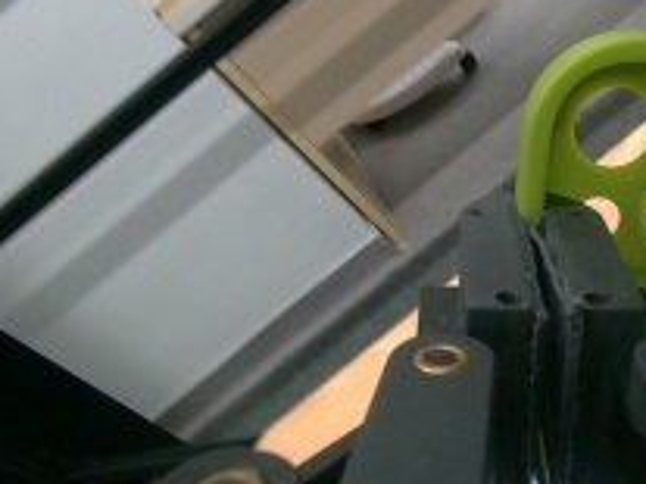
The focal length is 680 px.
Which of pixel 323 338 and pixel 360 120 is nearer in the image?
pixel 323 338

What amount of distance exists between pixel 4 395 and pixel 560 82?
1.41 metres

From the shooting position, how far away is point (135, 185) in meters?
1.43

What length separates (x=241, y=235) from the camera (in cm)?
153.1

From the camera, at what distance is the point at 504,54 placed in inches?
73.57

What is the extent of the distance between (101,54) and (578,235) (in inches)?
51.41

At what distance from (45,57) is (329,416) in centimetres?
100.1

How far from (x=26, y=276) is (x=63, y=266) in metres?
0.07

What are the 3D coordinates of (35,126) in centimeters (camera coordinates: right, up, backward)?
(-50.2, 20.9, -132.4)

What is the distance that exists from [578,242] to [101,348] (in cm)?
163.0

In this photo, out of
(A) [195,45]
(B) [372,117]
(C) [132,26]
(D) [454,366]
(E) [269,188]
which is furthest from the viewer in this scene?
(B) [372,117]

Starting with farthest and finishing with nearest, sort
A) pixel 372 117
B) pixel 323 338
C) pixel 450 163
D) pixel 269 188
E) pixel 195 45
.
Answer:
pixel 372 117 → pixel 450 163 → pixel 323 338 → pixel 269 188 → pixel 195 45

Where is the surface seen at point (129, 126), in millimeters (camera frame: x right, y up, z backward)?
(-276, 171, -1059)

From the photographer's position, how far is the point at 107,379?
166.5 centimetres

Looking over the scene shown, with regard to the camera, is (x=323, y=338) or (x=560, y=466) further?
(x=323, y=338)

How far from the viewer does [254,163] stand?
145.0 cm

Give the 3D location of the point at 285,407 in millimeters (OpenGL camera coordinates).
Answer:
(-74, -360, -1538)

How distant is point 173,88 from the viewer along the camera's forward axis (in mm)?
1040

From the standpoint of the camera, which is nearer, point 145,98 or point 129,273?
point 145,98

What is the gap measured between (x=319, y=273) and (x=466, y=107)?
0.63 m

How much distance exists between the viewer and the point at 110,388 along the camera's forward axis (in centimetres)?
168.0

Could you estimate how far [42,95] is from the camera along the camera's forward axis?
1.30 m

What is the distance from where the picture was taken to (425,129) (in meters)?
1.90
